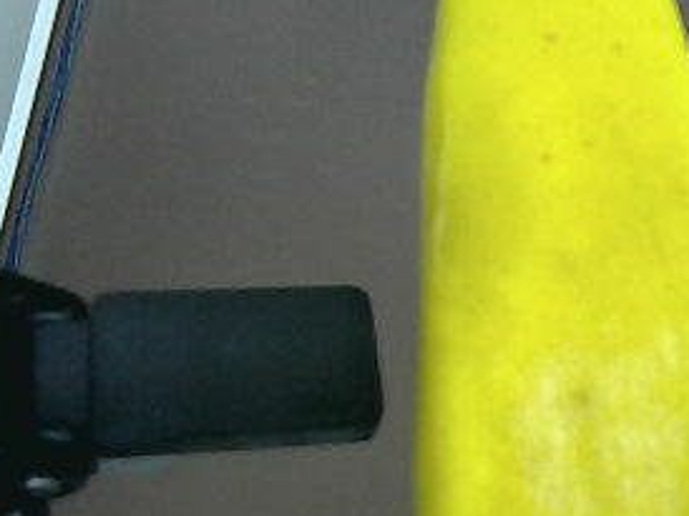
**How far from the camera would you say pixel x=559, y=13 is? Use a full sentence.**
The photo places pixel x=559, y=13 at a depth of 129 mm.

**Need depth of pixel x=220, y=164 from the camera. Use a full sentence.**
The estimated depth of pixel x=220, y=164 from the camera is 483 mm.

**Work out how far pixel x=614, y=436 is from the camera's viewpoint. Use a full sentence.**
Relative to the camera, pixel x=614, y=436 sits at a depth of 110 mm.

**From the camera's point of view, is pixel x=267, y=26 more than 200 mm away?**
Yes.

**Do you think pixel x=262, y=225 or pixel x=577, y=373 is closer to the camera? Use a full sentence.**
When pixel x=262, y=225 and pixel x=577, y=373 are compared by distance to the camera, the closer is pixel x=577, y=373.

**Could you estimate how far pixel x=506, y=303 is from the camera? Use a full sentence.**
The camera is separated from pixel x=506, y=303 by 116 mm.

